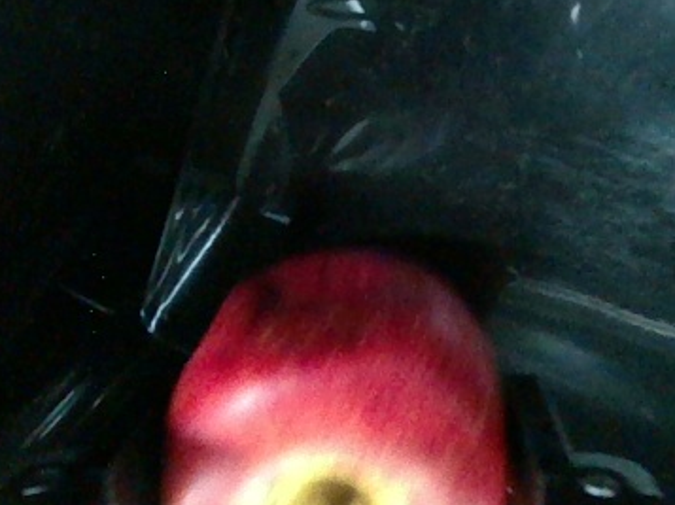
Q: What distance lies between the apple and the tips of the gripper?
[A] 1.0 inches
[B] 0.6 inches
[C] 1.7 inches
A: C
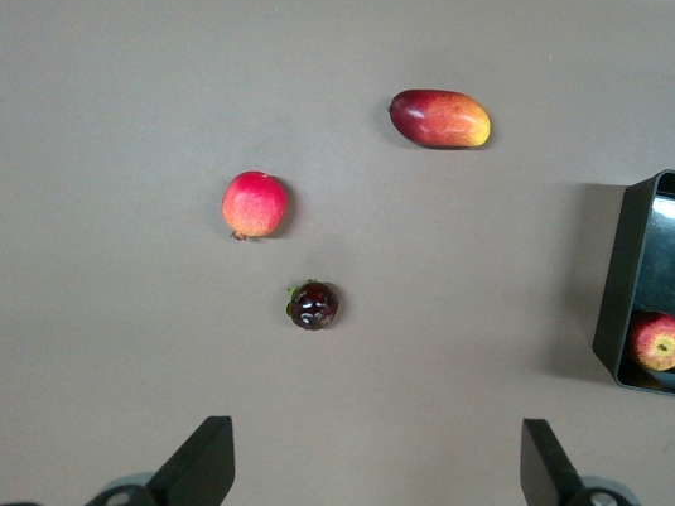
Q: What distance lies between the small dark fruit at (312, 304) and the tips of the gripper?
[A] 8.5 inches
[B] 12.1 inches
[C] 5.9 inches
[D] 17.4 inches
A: D
